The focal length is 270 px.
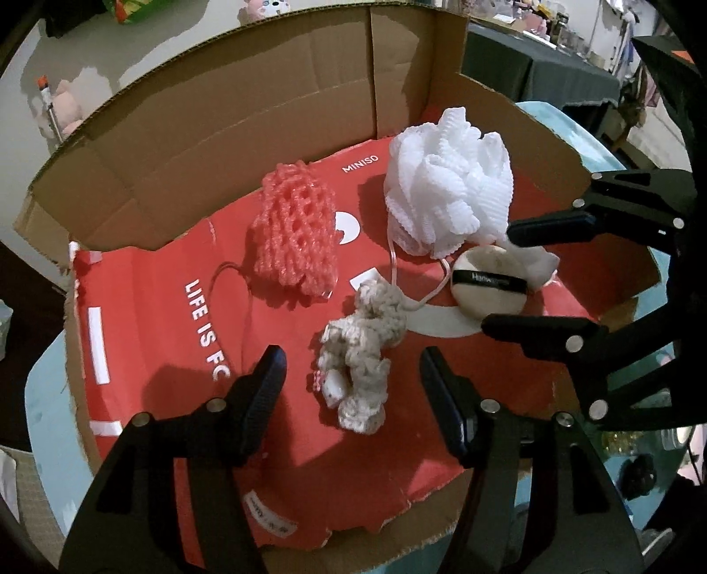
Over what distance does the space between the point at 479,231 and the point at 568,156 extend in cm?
9.6

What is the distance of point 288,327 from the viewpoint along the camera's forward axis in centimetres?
16.3

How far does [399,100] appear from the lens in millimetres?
210

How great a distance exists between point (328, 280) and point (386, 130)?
175 mm

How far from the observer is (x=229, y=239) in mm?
197

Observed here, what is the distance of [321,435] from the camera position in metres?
0.135

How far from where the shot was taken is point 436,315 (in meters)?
0.162

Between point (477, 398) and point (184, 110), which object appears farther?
point (184, 110)

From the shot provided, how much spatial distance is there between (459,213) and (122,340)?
23.7 cm

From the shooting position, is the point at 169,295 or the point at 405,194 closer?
the point at 405,194

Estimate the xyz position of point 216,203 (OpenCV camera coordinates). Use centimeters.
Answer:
(-11.4, -6.7, 20.6)

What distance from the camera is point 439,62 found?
17.8cm

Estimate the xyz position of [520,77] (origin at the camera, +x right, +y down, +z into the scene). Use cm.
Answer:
(42.5, -51.3, 43.5)

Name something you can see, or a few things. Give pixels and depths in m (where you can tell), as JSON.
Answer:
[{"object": "red paper bag", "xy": [154, 318], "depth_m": 0.164}, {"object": "grey crocheted scrunchie", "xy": [360, 353], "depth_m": 0.117}, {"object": "open cardboard box", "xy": [248, 102], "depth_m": 0.150}, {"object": "coral foam net sleeve", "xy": [293, 233]}]

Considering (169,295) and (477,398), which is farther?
(169,295)

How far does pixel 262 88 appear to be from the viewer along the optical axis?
5.78 inches

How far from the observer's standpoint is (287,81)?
15.3 cm

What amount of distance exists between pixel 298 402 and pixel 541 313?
17.0 cm
